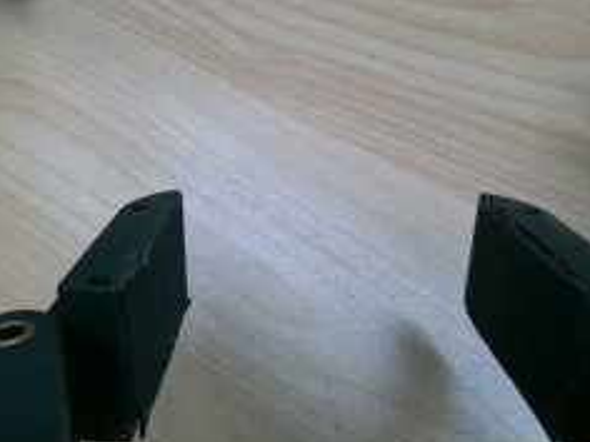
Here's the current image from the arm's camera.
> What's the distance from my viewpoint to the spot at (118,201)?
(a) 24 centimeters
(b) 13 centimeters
b
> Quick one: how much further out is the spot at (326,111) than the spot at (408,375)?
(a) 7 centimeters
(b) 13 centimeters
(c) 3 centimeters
c
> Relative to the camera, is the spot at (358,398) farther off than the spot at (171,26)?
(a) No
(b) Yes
a
